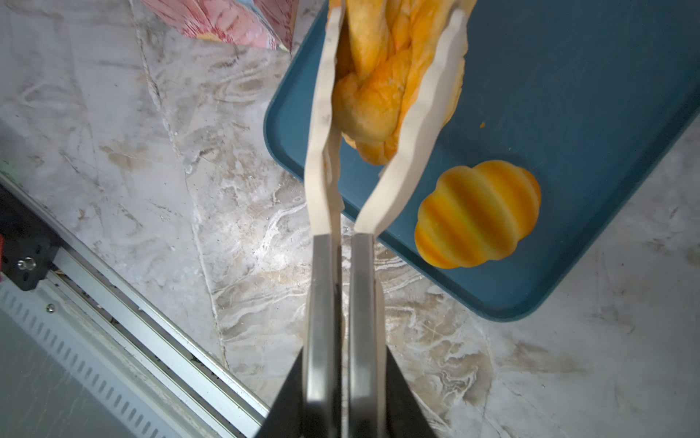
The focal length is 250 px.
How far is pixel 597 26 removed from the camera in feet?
0.59

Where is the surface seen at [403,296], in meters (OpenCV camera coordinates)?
(0.053, 0.066, 0.220)

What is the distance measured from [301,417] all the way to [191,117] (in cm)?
26.6

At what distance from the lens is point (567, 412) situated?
0.21 m

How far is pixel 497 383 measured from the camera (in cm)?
21.3

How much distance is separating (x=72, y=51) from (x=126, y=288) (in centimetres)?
24.0

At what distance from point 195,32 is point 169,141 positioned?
98 mm

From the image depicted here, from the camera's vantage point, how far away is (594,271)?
0.20m

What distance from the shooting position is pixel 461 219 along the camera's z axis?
0.16 metres

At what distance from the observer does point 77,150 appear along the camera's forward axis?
10.39 inches

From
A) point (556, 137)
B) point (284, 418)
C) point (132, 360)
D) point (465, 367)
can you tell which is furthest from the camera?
point (132, 360)

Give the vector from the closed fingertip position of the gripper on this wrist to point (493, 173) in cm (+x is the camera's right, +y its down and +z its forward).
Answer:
(9.9, -7.9, 7.0)

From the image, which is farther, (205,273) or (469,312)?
(205,273)

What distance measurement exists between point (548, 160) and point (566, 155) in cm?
1.3

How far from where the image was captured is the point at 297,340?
0.24m

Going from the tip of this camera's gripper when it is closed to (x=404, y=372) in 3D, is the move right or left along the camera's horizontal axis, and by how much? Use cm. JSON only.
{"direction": "right", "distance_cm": 5.4}

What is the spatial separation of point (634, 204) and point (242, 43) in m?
0.35

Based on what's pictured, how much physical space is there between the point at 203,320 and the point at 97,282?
132mm

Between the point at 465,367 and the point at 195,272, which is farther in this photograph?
the point at 195,272

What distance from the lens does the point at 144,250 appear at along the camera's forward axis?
0.849 ft

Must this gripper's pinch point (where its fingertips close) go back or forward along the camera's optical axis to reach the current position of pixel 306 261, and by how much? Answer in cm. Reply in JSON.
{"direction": "forward", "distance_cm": 13.7}

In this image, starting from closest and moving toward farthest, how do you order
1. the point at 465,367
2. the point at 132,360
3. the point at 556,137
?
the point at 556,137 → the point at 465,367 → the point at 132,360

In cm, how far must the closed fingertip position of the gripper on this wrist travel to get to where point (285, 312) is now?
15.9

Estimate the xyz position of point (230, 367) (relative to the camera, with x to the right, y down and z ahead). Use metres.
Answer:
(-0.117, 0.143, 0.251)

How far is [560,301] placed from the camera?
202 mm

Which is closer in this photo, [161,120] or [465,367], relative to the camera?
[465,367]

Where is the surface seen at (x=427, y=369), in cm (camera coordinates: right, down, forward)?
(7.5, 12.8, 22.1)
